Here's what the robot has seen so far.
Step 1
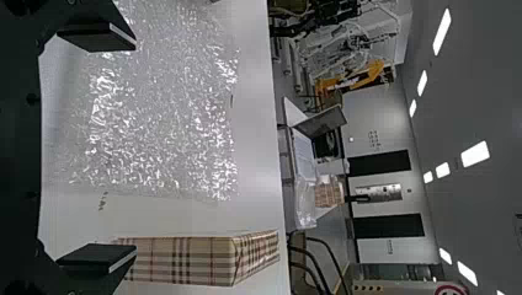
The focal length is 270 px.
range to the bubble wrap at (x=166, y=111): 0.28 meters
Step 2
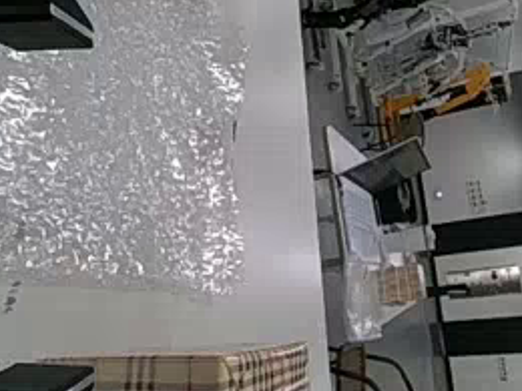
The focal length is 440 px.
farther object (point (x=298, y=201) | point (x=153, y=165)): point (x=298, y=201)
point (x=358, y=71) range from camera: 5.01 meters
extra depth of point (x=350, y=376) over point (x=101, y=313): 1.43 meters
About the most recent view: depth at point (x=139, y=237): 0.29 meters
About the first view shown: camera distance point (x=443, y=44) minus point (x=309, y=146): 3.74 meters
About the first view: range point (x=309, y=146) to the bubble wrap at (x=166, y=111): 1.26 meters
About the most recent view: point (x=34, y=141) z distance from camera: 0.24 meters
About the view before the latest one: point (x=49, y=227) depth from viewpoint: 0.18 meters
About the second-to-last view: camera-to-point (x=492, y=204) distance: 4.26 meters
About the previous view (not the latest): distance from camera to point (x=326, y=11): 3.14 meters
